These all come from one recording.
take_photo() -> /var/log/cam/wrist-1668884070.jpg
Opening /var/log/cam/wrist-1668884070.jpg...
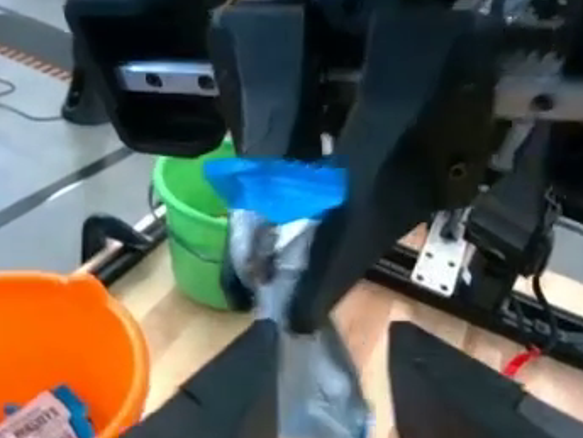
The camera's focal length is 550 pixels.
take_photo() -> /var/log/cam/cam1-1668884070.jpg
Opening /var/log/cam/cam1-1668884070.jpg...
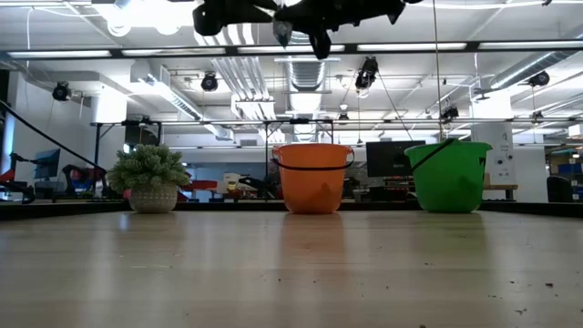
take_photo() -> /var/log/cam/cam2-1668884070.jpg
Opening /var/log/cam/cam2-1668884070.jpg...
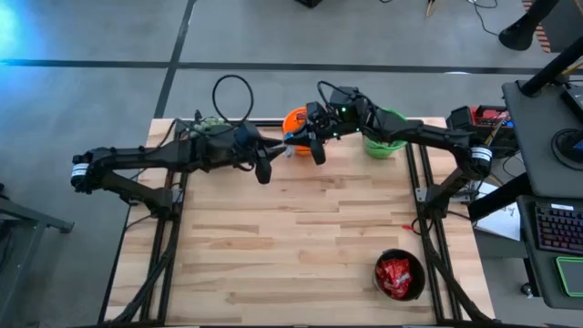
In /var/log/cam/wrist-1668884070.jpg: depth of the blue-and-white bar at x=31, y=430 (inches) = 14.6
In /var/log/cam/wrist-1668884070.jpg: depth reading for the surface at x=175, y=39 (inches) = 7.2
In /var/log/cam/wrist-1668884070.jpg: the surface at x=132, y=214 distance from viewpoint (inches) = 83.9
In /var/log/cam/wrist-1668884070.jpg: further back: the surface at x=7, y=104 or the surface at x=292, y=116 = surface at x=7, y=104
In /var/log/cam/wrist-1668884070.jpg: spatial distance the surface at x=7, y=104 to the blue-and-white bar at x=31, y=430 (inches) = 104.1
